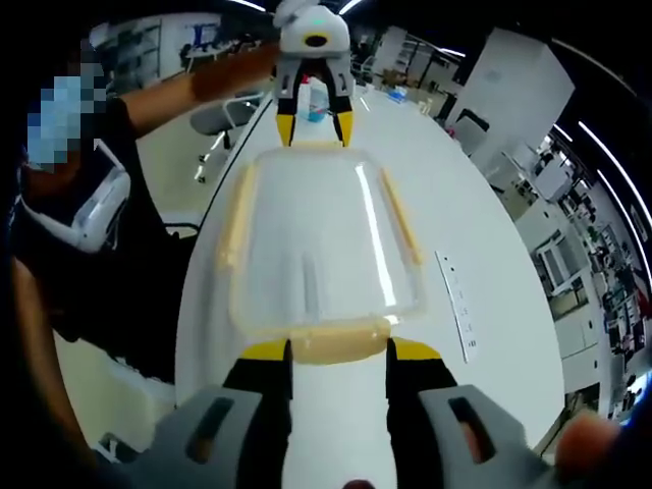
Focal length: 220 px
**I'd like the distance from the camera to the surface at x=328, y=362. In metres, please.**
Close to 0.121 m.

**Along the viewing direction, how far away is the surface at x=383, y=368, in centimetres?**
The camera is 33.5 cm from the surface at x=383, y=368.

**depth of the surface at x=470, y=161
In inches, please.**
Somewhere near 40.9 in.

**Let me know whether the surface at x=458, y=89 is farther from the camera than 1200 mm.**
Yes.

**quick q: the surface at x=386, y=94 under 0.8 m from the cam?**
No.

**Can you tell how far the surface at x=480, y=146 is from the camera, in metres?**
That's 1.292 m.

